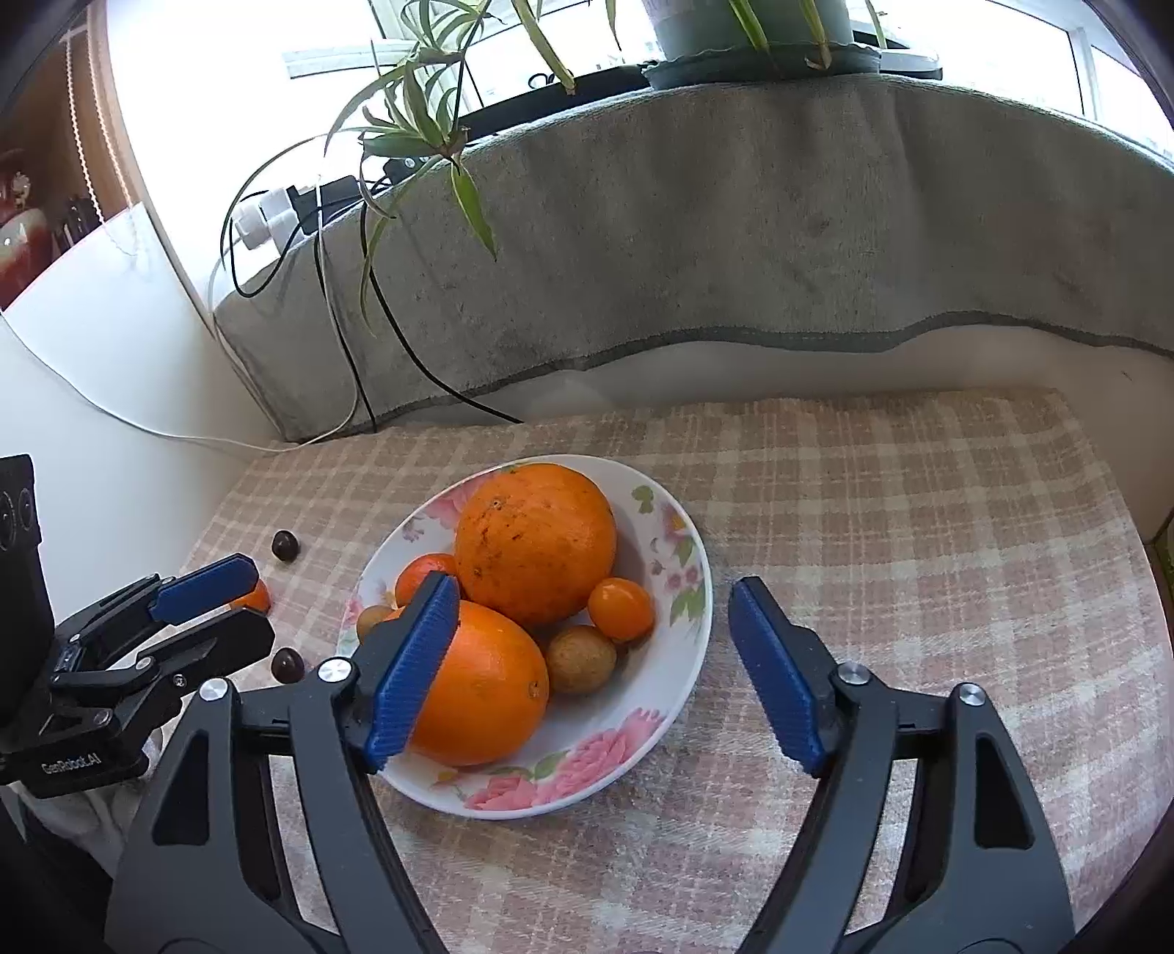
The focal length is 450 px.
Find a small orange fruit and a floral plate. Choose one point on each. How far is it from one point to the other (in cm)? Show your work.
Small orange fruit: at (621, 614), depth ≈ 16.1 cm
Floral plate: at (588, 740), depth ≈ 14.0 cm
Offset across the image ≈ 4.5 cm
Depth offset = 16.1 - 14.0 = 2.1 cm
Straight-line distance = sqrt(offset across the image^2 + depth offset^2) = sqrt(4.5^2 + 2.1^2) = 5.0 cm
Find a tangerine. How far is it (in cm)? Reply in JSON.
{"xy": [491, 687], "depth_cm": 12.9}
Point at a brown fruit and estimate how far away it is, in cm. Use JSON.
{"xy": [580, 657], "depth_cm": 15.8}
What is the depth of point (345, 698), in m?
0.065
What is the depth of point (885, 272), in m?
0.177
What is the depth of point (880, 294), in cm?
18.2
